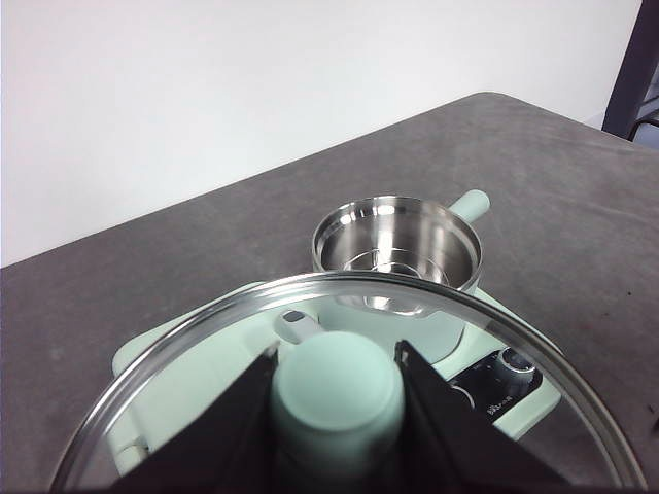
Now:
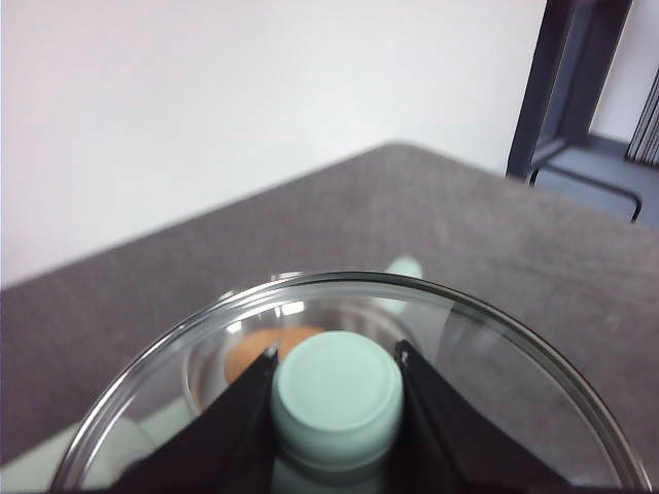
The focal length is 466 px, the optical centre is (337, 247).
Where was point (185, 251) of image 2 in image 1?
[298, 185]
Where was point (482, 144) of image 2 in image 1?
[577, 94]
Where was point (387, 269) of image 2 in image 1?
[465, 205]
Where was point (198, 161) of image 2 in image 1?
[309, 110]
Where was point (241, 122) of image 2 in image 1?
[345, 77]
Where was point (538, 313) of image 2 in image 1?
[597, 247]
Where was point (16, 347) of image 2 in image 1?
[184, 246]
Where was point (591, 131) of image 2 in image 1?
out of view
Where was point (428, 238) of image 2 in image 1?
[505, 181]
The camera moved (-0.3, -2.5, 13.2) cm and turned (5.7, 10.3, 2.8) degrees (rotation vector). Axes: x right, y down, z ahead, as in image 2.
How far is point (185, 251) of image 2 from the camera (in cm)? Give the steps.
In image 1: (298, 185)
Lens distortion: small
With the camera's turn undone = (298, 185) rotated by (-5.7, -10.3, -2.8) degrees = (210, 235)
Shift in x = 210 - 185 = 25 px
Pixels from centre = 210 - 337 = -127 px
Depth = (focal length * move right - pixels from centre * move ahead) / shift = (466 * (-0.3) - (-127) * 13.2) / 25 = (-139.8 - (-1676.4)) / 25 = 1536.6 / 25 = 61.5 cm
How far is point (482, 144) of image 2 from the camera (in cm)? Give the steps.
In image 1: (577, 94)
Lens distortion: small
With the camera's turn undone = (577, 94) rotated by (-5.7, -10.3, -2.8) degrees = (468, 144)
Shift in x = 468 - 482 = -14 px
Pixels from centre = 468 - 337 = 131 px
Depth = (focal length * move right - pixels from centre * move ahead) / shift = (466 * (-0.3) - 131 * 13.2) / (-14) = (-139.8 - 1729.2) / (-14) = -1869 / (-14) = 133.5 cm
